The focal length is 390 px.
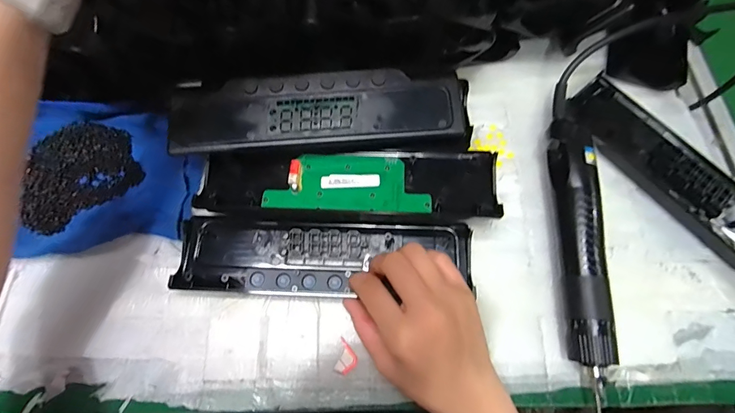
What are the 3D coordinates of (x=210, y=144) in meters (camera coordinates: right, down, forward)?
(-0.129, -0.052, 0.316)

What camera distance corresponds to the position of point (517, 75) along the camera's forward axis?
399 mm

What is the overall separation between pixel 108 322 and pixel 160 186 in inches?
4.86

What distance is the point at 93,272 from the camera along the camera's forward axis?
13.42 inches

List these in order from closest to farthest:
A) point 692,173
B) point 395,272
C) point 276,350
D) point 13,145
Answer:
point 13,145
point 395,272
point 276,350
point 692,173

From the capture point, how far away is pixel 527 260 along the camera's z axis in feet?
1.105

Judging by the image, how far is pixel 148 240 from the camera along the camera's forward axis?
352 mm

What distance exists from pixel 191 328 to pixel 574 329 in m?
0.300

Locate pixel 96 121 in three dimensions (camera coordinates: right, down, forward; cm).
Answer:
(-27.5, -8.7, 38.7)

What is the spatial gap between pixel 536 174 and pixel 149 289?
14.01 inches

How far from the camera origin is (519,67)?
0.402 metres

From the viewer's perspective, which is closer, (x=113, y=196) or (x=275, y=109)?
(x=275, y=109)

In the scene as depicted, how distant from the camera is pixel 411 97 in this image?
329 millimetres

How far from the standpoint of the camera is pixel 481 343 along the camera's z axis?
0.282 metres

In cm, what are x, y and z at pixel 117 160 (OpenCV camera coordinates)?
(-24.3, -4.6, 37.2)

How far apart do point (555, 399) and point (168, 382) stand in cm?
30.6

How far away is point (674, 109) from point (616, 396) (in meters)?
0.274

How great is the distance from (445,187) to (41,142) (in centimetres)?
39.8

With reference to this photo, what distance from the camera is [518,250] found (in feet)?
1.118

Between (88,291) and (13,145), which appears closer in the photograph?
(13,145)

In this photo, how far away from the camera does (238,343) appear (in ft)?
1.049

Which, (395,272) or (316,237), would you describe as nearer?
(395,272)

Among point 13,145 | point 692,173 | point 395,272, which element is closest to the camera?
point 13,145
